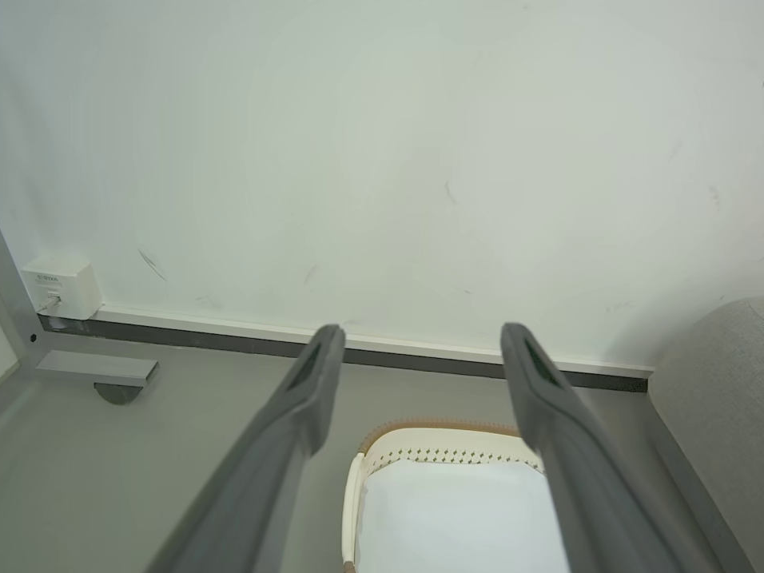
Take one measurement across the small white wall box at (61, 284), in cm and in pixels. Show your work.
Physical span ≈ 10.9 cm
Endpoints: (51, 255), (73, 319)
Span in pixels = √((73 - 51)² + (319 - 255)²) = 68 px
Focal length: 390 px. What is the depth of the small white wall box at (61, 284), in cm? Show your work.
Distance = focal length × physical span / span in pixels = 390 × 10.9 / 68 = 62.5 cm
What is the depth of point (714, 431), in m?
0.543
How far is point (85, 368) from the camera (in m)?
0.572
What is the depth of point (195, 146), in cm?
54.7
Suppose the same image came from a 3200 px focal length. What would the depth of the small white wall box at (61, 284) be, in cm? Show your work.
Distance = focal length × physical span / span in pixels = 3200 × 10.9 / 68 = 512.9 cm
